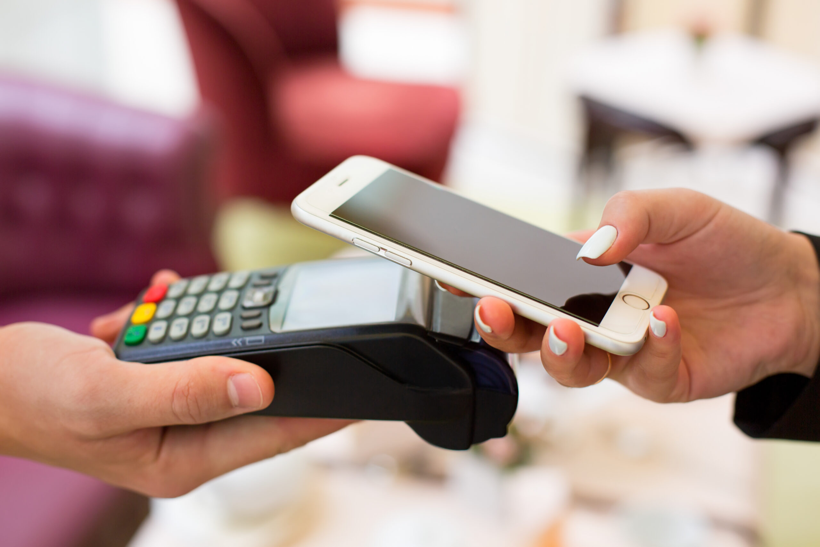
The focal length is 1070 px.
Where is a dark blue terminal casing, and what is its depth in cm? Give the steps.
Pixel: (341, 343)
Edges: (138, 301), (515, 383)
Apparent span = sqrt((515 - 138)**2 + (383 - 301)**2) = 386 px
Physical span ~ 13.8 cm
Distance from the camera = focal length * physical span / apparent span = 1070 * 13.8 / 386 = 38.3 cm
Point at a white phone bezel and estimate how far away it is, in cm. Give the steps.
Pixel: (471, 284)
Edges: (304, 192), (645, 330)
Apparent span = sqrt((645 - 304)**2 + (330 - 192)**2) = 368 px
Physical span ~ 13.0 cm
Distance from the camera = focal length * physical span / apparent span = 1070 * 13.0 / 368 = 37.8 cm
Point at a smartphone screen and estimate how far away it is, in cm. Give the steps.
Pixel: (484, 243)
Edges: (356, 194), (614, 297)
Apparent span = sqrt((614 - 356)**2 + (297 - 194)**2) = 278 px
Physical span ~ 10.2 cm
Distance from the camera = focal length * physical span / apparent span = 1070 * 10.2 / 278 = 39.3 cm
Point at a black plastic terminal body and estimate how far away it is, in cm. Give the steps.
Pixel: (374, 378)
Edges: (118, 339), (515, 398)
Apparent span = sqrt((515 - 118)**2 + (398 - 339)**2) = 401 px
Physical span ~ 14.2 cm
Distance from the camera = focal length * physical span / apparent span = 1070 * 14.2 / 401 = 37.9 cm
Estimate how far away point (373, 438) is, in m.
0.564
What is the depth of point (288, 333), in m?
0.381
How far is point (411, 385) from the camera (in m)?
0.378
